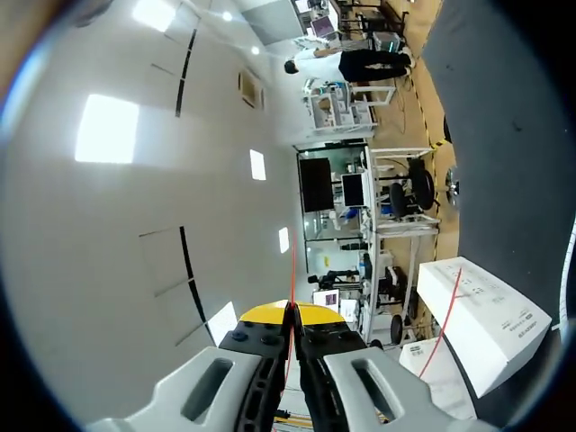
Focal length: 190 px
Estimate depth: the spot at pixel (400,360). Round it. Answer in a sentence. It's 1 ft away.
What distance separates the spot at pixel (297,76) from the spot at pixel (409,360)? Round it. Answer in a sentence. They're about 18 ft apart.
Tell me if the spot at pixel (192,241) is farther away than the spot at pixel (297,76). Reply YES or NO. NO
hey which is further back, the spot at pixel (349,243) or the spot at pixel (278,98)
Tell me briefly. The spot at pixel (349,243), I'd say.
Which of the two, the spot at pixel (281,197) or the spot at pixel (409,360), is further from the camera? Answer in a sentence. The spot at pixel (281,197) sits farther back.
